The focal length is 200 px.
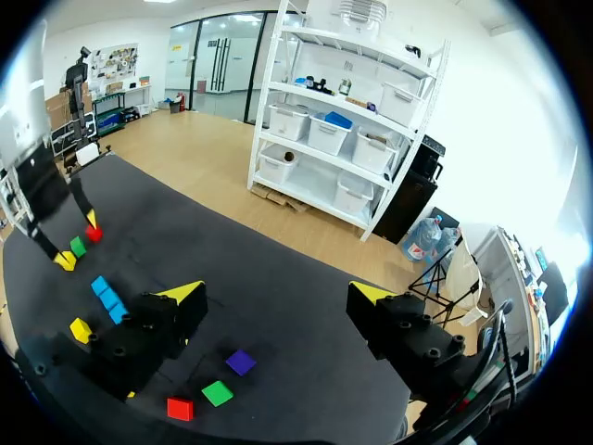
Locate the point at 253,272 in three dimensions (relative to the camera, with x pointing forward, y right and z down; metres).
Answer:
(0.356, -0.058, 0.105)

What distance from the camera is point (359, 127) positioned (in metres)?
1.369

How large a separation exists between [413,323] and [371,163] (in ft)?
4.465

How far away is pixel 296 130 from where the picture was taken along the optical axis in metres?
1.309

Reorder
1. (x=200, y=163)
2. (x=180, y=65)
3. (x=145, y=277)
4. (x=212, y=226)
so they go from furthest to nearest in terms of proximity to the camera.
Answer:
1. (x=180, y=65)
2. (x=200, y=163)
3. (x=212, y=226)
4. (x=145, y=277)

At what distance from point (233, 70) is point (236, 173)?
2.233 meters

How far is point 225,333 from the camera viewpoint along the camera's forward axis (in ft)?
0.844

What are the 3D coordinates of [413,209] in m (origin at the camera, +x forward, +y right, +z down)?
(1.351, 1.059, -0.058)

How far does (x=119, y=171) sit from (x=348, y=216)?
4.948 feet

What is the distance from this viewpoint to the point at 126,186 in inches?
17.47

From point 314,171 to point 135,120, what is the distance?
3.546 metres

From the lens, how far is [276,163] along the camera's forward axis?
60.05 inches

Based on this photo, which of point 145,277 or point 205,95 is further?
point 205,95

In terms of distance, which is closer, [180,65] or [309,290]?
[309,290]

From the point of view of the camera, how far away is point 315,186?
171.4cm

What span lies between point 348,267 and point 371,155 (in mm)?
803

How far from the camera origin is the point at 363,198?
139.3 cm

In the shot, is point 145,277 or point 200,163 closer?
point 145,277

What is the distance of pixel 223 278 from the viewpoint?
13.03 inches

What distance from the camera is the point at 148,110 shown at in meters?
2.747

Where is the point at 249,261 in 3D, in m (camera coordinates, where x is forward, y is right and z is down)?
(0.371, -0.067, 0.089)

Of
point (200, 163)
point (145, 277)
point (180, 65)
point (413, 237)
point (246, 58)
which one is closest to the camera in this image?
point (145, 277)

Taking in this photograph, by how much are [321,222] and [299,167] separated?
24.69 inches
